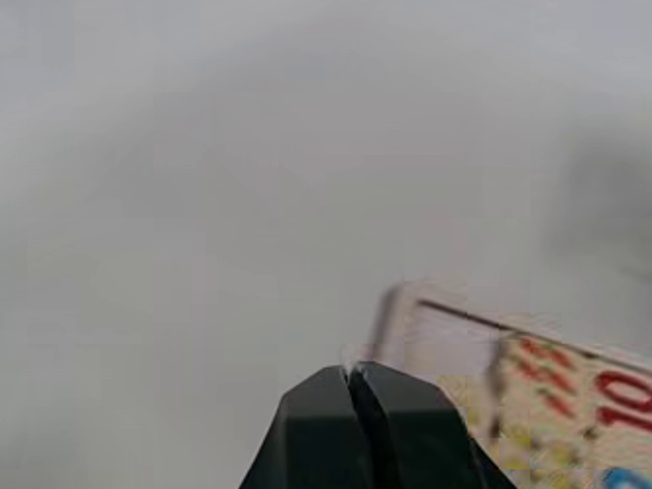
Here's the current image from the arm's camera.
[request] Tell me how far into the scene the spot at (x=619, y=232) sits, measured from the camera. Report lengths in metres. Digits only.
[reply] 0.328
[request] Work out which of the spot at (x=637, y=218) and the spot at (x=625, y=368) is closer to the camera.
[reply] spot at (x=625, y=368)
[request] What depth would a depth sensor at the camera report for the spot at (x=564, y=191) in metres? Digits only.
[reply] 0.345
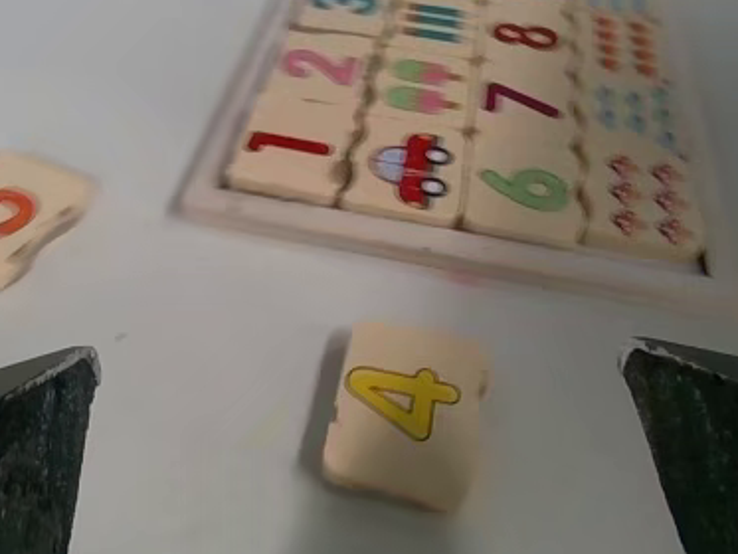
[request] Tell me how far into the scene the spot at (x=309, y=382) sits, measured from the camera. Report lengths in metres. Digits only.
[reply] 0.150
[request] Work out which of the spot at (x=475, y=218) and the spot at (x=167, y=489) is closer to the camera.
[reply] spot at (x=167, y=489)
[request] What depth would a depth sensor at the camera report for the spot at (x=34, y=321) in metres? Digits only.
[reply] 0.151
